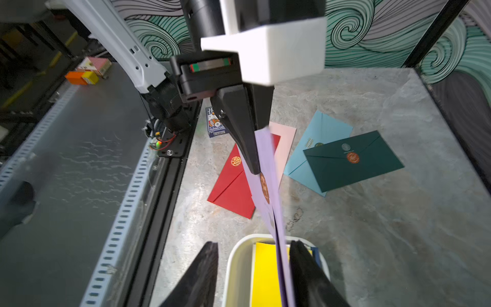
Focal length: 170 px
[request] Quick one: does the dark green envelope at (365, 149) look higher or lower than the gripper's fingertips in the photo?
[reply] higher
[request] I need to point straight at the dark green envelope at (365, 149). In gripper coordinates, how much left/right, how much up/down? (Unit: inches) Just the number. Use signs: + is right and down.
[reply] (11, 4)
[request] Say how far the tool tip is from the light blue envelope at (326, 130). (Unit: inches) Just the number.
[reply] 17
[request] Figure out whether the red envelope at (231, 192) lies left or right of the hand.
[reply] left
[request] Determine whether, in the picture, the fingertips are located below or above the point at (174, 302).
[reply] above
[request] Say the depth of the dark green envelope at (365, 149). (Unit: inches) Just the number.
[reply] 17
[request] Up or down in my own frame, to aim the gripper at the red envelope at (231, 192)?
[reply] down
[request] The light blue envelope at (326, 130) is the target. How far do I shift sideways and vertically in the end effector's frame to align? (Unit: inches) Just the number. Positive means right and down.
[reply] (8, 3)
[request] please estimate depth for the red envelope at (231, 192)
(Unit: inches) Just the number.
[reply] 16
